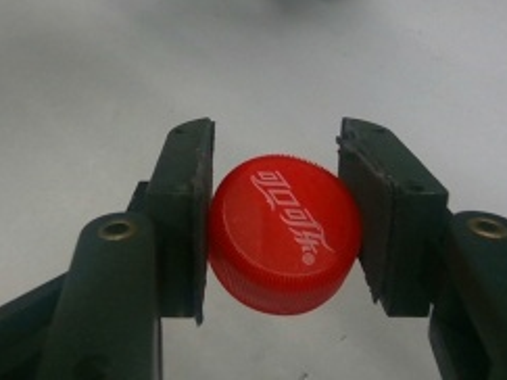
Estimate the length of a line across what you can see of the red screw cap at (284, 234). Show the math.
True size ≈ 2.9 cm
Endpoints: (284, 155), (284, 314)
Size in the image = 314 - 155 = 159 px
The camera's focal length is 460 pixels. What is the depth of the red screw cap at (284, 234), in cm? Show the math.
Depth = focal length · true size / size in the image = 460 · 2.9 / 159 = 8.4 cm
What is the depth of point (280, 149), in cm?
19.3
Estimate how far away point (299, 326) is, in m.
0.154
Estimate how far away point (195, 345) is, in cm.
15.4
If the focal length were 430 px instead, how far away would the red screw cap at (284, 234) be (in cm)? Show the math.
Depth = focal length · true size / size in the image = 430 · 2.9 / 159 = 7.8 cm
